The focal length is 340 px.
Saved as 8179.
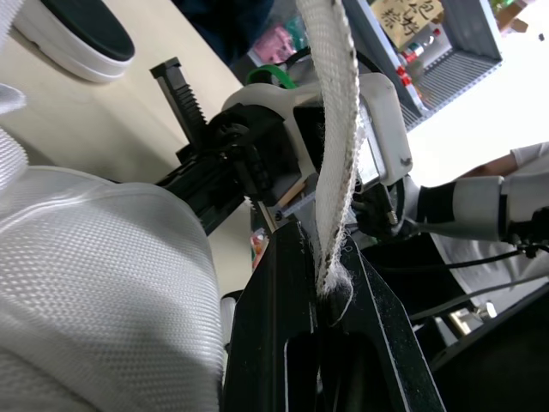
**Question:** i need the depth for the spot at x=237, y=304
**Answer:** 6.6 centimeters

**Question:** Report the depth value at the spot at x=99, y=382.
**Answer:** 6.4 centimeters

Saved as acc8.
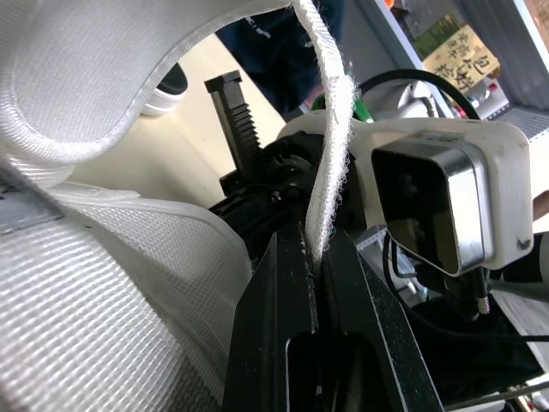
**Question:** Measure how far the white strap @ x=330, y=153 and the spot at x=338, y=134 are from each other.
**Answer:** 0.5 centimeters

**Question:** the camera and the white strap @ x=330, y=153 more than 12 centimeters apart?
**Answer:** no

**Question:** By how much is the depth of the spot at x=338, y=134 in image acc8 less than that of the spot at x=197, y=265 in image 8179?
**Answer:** 3.1 centimeters

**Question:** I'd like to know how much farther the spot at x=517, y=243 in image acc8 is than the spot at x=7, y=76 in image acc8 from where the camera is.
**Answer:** 2.4 centimeters

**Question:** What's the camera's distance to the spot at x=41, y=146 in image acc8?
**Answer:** 8.8 centimeters

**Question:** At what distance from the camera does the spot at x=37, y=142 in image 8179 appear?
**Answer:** 17.2 centimeters

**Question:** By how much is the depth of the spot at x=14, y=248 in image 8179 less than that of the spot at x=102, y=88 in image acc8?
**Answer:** 2.4 centimeters

